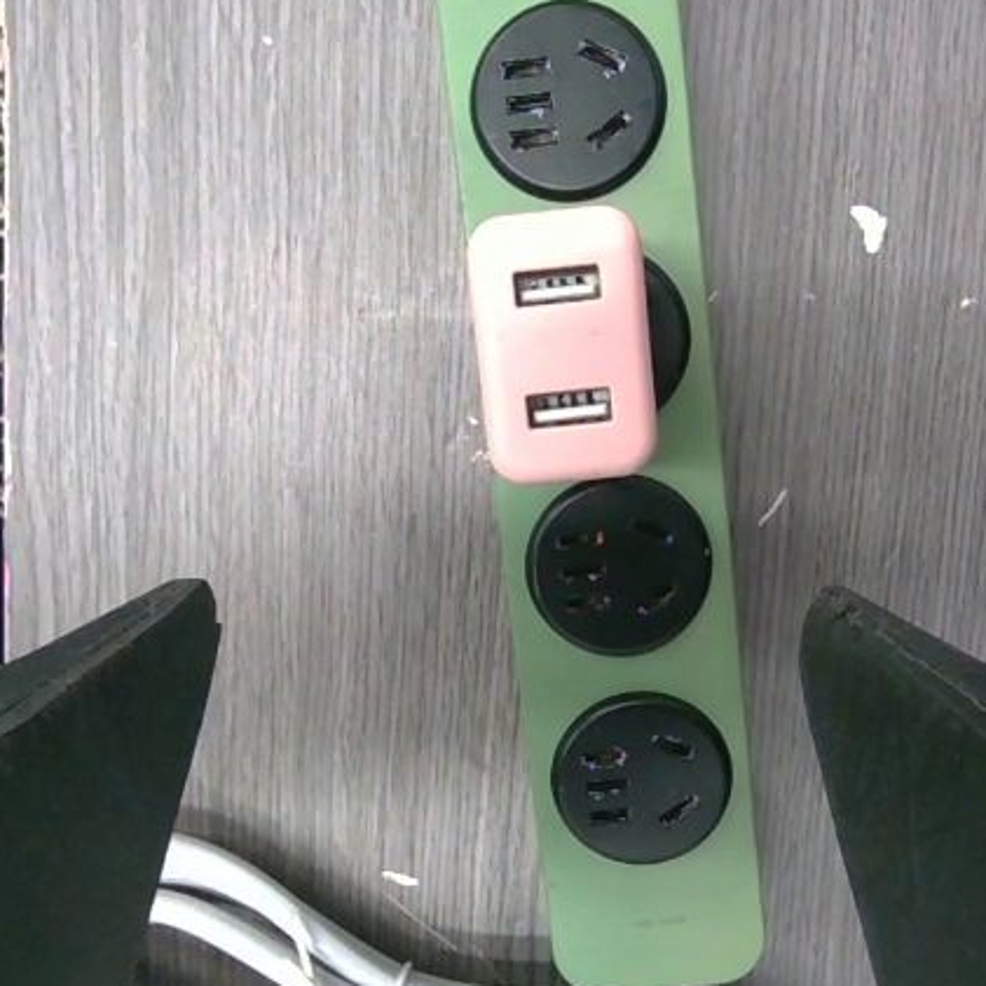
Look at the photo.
Q: If I add a logo on one half, which half keeps it off the green power strip at 659,923, left or right?
A: left
Q: If you read the image row by row starting at the top edge, which of the green power strip at 659,923 or the pink plug at 556,261 comes up first?
A: the pink plug
Q: If your eyes travel down the frame, which of the green power strip at 659,923 or the pink plug at 556,261 is the final one they meet?
A: the green power strip
